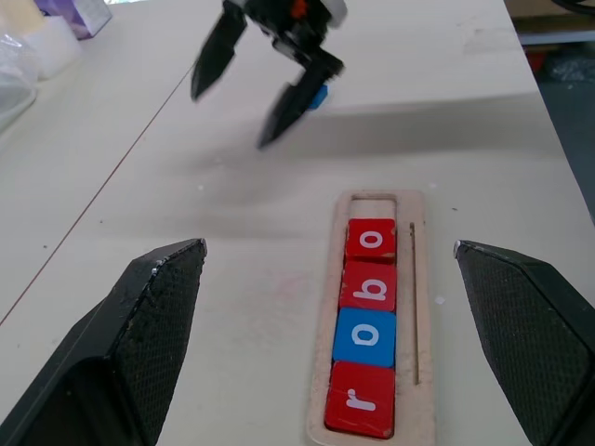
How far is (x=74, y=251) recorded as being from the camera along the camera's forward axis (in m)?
0.271

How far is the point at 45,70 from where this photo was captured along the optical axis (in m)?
0.478

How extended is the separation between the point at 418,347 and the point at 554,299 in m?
0.128

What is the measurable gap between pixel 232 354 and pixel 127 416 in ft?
0.466

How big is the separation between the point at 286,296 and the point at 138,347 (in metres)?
0.160

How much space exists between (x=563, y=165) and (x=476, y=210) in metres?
0.081

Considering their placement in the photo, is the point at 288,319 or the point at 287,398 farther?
the point at 288,319

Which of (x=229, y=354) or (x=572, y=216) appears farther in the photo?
(x=572, y=216)

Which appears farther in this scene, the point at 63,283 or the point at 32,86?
the point at 32,86

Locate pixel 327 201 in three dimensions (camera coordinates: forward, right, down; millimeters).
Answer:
(268, 23, -20)

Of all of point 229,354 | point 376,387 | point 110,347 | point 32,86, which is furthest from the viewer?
point 32,86

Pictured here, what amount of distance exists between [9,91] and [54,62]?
10.4cm

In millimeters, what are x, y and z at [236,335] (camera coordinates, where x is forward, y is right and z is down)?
(207, -34, 61)

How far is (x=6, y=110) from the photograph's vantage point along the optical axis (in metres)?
0.407

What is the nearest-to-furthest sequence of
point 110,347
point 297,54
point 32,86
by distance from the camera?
point 110,347, point 297,54, point 32,86

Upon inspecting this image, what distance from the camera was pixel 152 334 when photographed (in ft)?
0.226

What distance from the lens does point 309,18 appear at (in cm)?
24.7

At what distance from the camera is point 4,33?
1.371 ft

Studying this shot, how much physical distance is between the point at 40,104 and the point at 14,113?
3.3cm

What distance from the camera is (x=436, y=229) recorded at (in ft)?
0.781

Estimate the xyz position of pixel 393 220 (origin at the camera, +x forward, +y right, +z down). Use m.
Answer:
(0.236, 0.063, -0.005)

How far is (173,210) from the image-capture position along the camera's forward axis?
0.932ft

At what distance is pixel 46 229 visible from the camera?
0.289 meters
